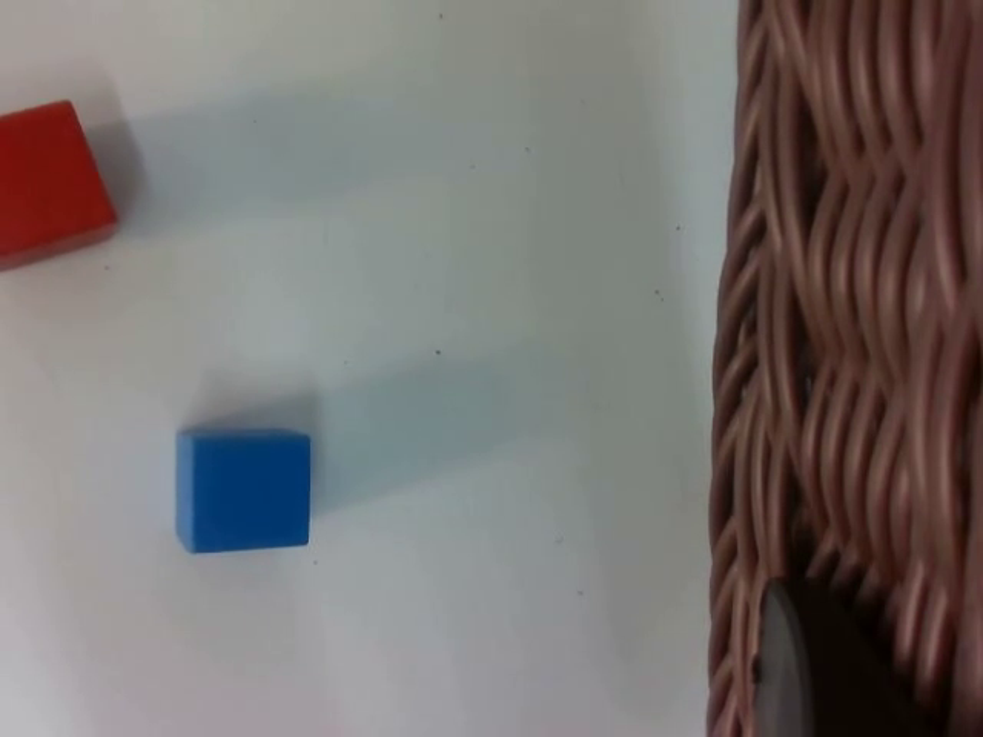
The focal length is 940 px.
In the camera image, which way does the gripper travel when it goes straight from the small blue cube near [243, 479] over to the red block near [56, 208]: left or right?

Left.

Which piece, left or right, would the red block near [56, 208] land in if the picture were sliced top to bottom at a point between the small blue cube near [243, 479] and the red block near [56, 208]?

Left.

